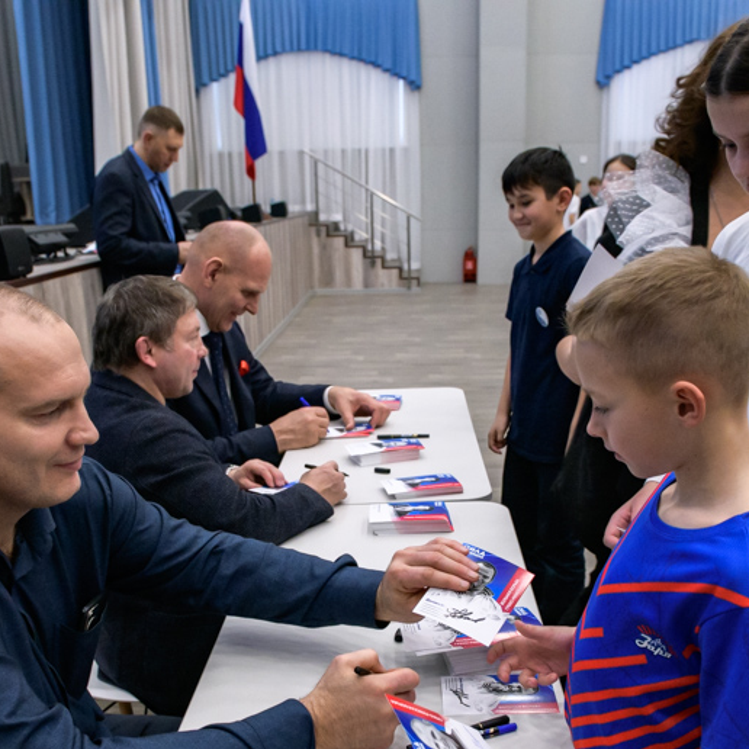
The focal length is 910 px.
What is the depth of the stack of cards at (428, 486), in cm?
211.1
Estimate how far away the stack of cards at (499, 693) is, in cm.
122.9
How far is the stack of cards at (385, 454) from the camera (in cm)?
239.1
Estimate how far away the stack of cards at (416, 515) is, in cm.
186.1
